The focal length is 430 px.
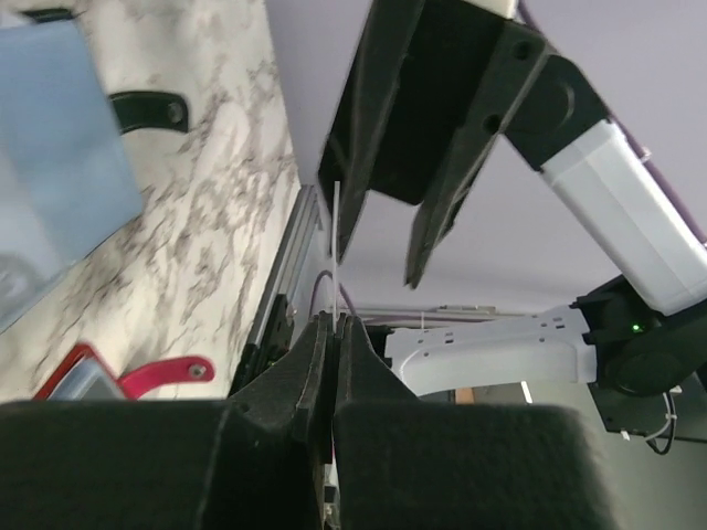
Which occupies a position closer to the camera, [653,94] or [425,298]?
[653,94]

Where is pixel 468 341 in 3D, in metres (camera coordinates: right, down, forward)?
(0.110, 0.070, 0.425)

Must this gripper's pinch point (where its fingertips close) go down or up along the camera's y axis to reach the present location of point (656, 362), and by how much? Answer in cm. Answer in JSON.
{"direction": "down", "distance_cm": 5.8}

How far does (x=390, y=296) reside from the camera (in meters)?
0.835

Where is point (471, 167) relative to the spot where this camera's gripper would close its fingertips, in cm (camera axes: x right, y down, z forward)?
(5.6, -6.4, 3.9)

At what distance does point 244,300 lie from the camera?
1.426 feet

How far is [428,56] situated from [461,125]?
1.47 inches

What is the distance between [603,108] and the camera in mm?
266

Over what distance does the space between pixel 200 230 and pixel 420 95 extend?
20.9 centimetres

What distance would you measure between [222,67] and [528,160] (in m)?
0.261

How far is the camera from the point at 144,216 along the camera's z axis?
267 mm

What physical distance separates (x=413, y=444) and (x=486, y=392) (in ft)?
2.416

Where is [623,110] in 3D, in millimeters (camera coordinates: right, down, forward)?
(329, -197, 530)

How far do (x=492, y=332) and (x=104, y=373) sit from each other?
334mm

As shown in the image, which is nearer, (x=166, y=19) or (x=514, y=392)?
(x=166, y=19)

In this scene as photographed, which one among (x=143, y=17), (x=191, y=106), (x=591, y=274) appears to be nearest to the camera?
(x=143, y=17)

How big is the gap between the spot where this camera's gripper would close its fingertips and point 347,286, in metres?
0.677

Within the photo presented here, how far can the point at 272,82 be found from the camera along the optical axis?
19.34 inches

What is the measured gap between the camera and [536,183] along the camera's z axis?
62.9 cm

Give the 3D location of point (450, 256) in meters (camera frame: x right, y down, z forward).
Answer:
(0.160, -0.024, 0.747)

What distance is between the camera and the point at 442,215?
0.182 m

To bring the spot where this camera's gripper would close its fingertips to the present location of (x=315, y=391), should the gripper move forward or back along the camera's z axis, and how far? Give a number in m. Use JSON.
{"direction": "back", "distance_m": 0.065}

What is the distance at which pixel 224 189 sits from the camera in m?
0.382

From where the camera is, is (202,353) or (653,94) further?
(653,94)

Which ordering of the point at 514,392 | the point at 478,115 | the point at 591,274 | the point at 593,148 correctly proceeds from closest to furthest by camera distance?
the point at 478,115, the point at 593,148, the point at 514,392, the point at 591,274

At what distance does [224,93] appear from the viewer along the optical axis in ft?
1.222

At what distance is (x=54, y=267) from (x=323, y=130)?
0.452 m
